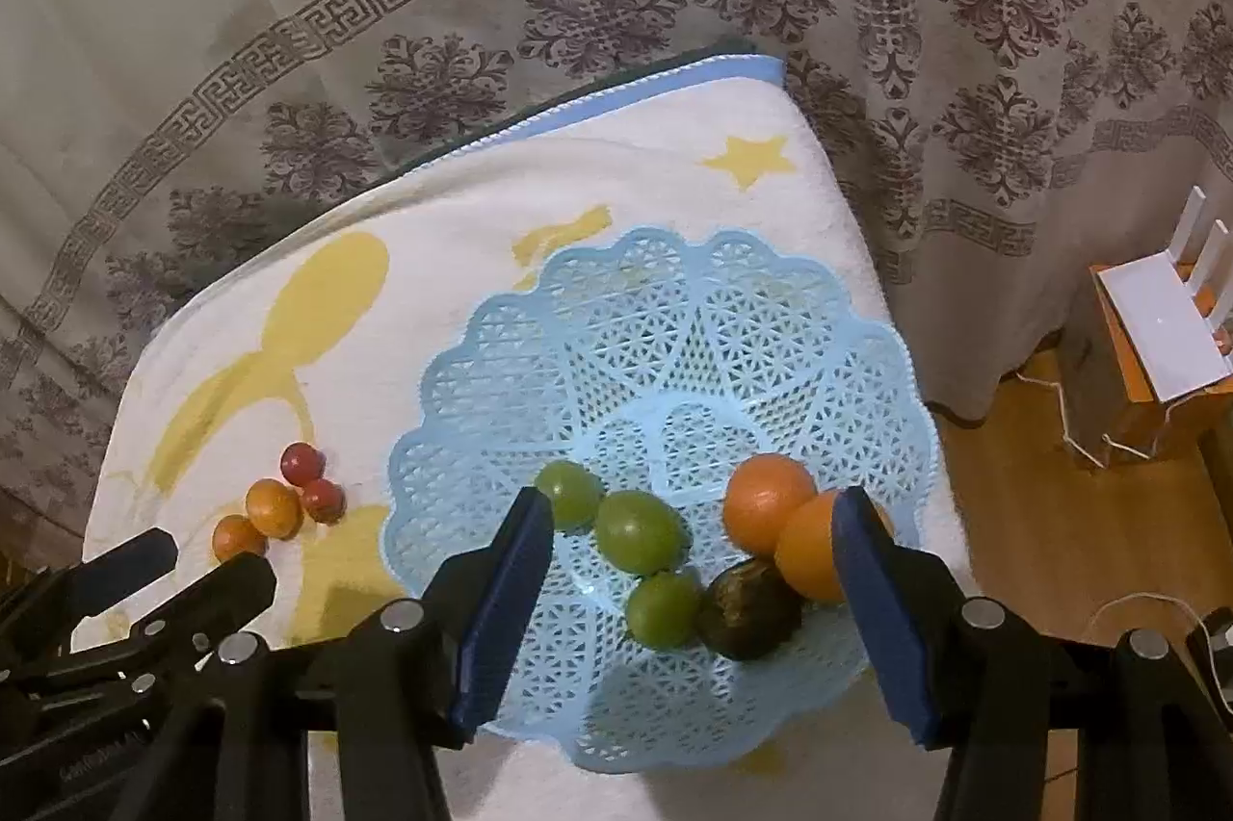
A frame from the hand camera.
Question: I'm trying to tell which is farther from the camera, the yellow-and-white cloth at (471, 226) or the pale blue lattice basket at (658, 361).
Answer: Of the yellow-and-white cloth at (471, 226) and the pale blue lattice basket at (658, 361), the one farther from the camera is the yellow-and-white cloth.

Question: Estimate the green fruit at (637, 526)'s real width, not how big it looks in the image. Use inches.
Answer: A gripper closing on the green fruit at (637, 526) needs an opening of about 1.3 inches.

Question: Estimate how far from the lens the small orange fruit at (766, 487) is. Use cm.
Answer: The range from the camera to the small orange fruit at (766, 487) is 20.5 centimetres.

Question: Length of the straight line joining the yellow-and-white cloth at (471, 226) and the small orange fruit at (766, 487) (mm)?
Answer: The direct distance between the yellow-and-white cloth at (471, 226) and the small orange fruit at (766, 487) works out to 288 millimetres.

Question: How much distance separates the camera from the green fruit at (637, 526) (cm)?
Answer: The distance from the camera to the green fruit at (637, 526) is 21.0 centimetres.

